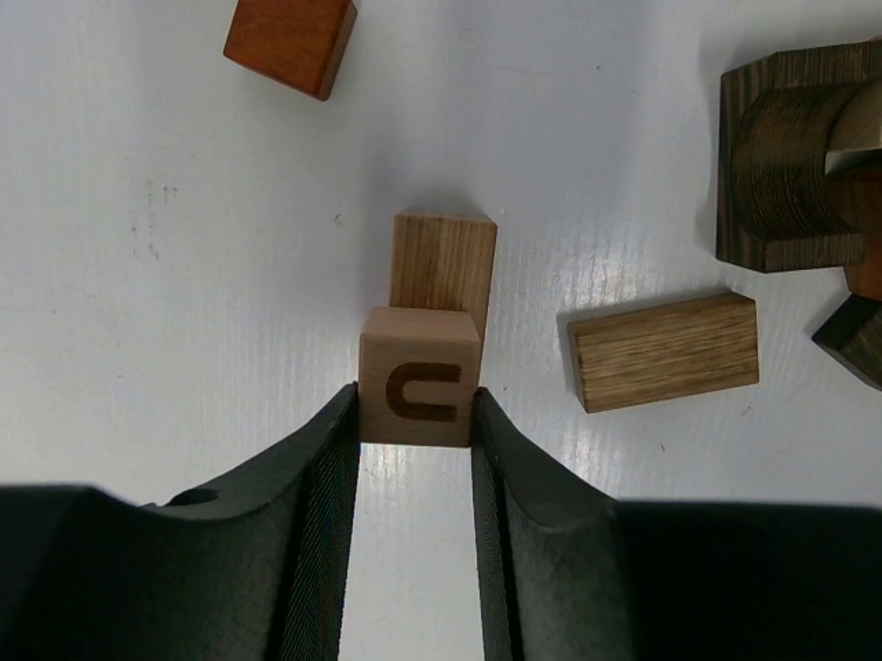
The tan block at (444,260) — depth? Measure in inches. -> Roughly 6.1 inches from the viewpoint.
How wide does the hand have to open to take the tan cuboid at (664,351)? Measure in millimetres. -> About 33 millimetres.
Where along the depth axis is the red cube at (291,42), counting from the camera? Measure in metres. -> 0.155 metres or so.
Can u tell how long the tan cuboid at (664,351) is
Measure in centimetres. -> It's 6.1 centimetres long.
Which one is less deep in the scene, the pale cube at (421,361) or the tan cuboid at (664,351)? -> The pale cube is closer to the camera.
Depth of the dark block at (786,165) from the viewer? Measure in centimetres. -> I'd say 16.4 centimetres.
